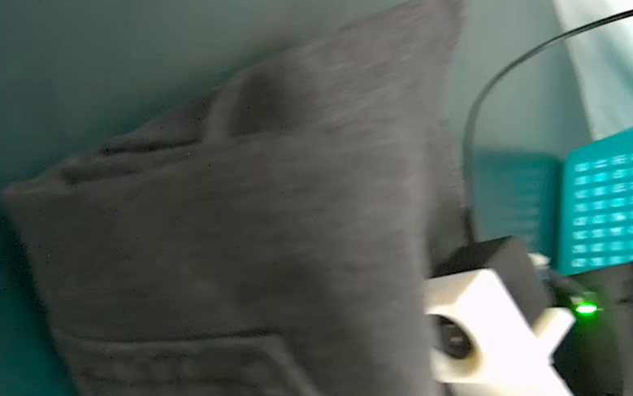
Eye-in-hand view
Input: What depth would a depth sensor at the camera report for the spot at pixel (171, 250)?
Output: 0.098 metres
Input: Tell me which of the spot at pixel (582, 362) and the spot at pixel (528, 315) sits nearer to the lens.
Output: the spot at pixel (528, 315)
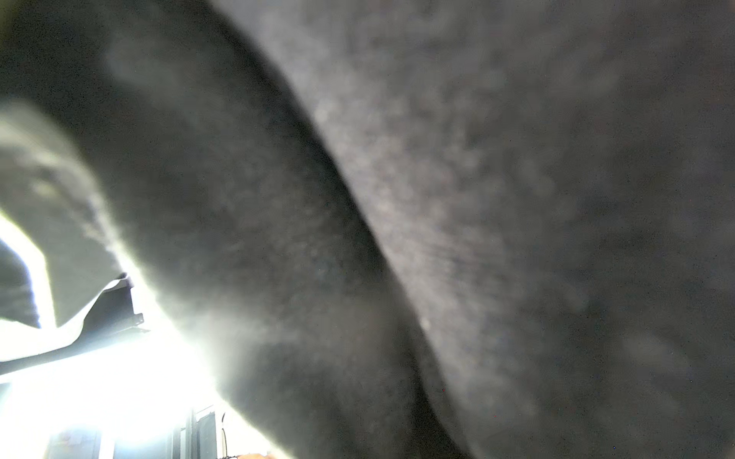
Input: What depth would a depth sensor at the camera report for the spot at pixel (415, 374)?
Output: 0.064 metres
